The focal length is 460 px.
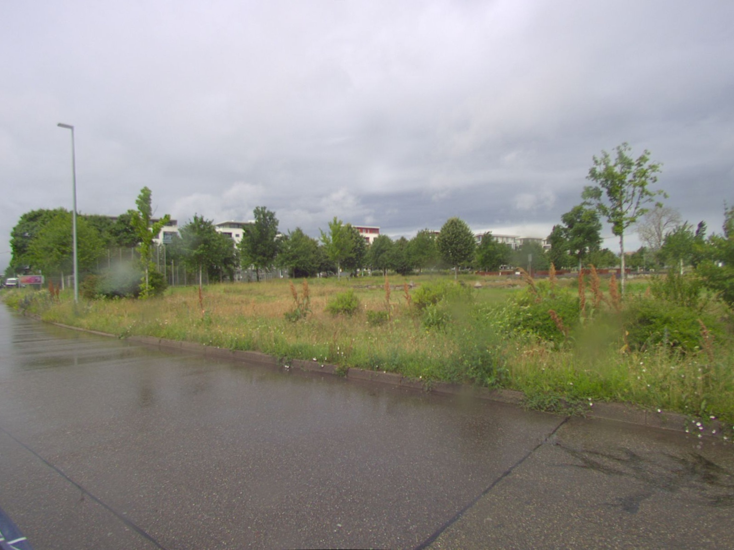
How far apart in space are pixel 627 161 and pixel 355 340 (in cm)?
1358

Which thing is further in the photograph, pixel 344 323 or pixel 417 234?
pixel 417 234

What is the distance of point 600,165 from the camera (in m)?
17.3

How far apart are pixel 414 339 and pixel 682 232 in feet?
201

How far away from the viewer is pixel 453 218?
55904 millimetres

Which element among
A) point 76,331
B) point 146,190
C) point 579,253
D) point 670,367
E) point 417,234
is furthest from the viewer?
point 417,234

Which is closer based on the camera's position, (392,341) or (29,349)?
(392,341)

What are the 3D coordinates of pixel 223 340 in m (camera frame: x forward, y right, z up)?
(9.77, -3.12, -1.39)

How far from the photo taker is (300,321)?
11.6 meters

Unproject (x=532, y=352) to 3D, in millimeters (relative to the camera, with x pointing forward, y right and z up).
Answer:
(6616, 2332, -1072)

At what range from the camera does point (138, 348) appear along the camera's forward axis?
453 inches

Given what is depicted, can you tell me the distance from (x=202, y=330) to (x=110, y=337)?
365cm

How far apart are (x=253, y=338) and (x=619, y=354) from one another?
6378mm

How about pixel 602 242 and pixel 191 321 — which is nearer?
pixel 191 321

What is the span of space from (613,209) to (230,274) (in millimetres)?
62960

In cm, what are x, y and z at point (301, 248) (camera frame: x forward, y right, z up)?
(7881, -1148, 444)

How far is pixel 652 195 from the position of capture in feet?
54.8

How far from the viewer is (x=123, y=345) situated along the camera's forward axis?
12.3m

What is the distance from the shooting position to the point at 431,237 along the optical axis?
225 ft

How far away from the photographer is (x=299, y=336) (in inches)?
396

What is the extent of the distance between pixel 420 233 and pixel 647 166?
174 ft

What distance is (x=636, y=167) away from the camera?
55.8 feet

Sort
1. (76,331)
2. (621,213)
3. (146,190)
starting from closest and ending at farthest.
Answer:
(76,331) < (621,213) < (146,190)
